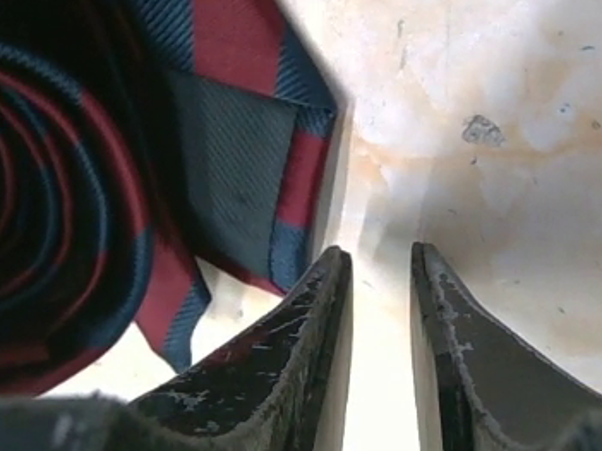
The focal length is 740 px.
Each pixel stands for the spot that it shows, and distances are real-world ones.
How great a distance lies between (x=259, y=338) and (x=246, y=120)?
0.207 ft

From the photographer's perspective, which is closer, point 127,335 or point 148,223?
point 148,223

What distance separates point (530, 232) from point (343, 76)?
0.153ft

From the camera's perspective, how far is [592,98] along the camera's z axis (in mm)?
117

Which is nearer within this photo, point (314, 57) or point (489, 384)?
point (489, 384)

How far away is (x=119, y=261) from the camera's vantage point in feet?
0.527

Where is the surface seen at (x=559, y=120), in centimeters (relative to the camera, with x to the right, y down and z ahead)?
(4.5, -1.8, 12.2)

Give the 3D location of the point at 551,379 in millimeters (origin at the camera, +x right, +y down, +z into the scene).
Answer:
(28, 17, 81)

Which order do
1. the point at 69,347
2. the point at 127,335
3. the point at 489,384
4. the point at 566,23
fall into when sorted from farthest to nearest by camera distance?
the point at 127,335
the point at 69,347
the point at 566,23
the point at 489,384

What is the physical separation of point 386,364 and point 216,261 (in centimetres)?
4.4

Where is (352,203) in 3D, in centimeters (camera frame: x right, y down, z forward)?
(1.1, -0.5, 15.4)

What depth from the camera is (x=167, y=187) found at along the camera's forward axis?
167 millimetres

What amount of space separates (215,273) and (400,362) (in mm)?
48

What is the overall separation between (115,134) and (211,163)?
0.82 inches

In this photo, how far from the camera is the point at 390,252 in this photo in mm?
154

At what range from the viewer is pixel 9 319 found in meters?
0.160

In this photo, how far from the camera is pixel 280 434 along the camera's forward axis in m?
0.065

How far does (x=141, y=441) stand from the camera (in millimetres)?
37

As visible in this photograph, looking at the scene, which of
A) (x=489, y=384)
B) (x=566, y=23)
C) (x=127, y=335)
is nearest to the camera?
(x=489, y=384)

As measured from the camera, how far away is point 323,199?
15.8 cm

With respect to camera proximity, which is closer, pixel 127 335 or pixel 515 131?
pixel 515 131

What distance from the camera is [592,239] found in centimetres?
12.8
